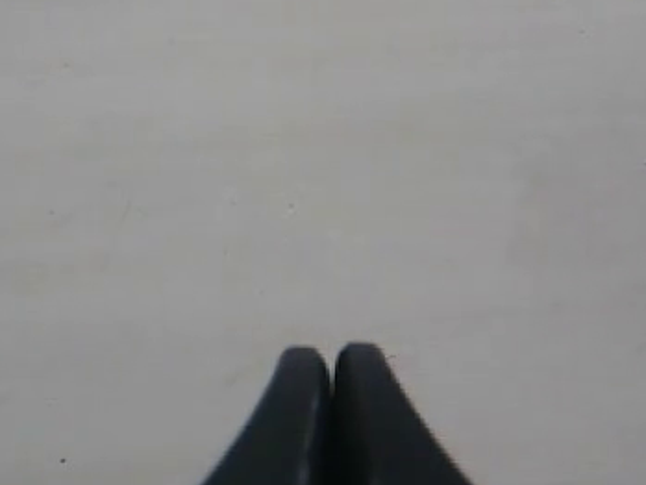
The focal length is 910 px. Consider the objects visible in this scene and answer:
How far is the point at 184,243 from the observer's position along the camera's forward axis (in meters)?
0.40

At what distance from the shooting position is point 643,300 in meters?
0.36

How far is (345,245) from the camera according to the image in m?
0.40

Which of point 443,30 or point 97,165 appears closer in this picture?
point 97,165

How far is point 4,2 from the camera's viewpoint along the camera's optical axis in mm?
609

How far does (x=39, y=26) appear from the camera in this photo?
578 millimetres

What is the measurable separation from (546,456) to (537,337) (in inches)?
2.11

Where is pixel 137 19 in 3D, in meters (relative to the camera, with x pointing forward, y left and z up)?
(0.581, 0.119, 0.143)

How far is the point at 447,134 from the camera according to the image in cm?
45.6

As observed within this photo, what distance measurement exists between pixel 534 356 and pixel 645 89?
0.21 m

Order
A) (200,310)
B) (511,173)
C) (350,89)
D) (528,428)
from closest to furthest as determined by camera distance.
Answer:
(528,428), (200,310), (511,173), (350,89)

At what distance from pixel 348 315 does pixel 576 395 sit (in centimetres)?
9.1

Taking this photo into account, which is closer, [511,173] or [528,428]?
[528,428]

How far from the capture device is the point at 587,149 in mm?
439

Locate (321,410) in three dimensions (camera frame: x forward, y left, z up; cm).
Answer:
(9.9, 0.0, -1.8)

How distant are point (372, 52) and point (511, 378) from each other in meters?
0.26

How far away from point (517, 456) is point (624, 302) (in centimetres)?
8.8

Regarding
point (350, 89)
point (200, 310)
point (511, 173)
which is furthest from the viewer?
point (350, 89)

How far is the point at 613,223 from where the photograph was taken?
15.57 inches

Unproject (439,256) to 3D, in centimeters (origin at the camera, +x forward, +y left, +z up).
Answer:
(38.6, -4.9, -0.6)

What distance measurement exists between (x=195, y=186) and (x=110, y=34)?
0.598 feet

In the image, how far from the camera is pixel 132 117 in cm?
48.7

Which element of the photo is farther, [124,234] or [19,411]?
[124,234]
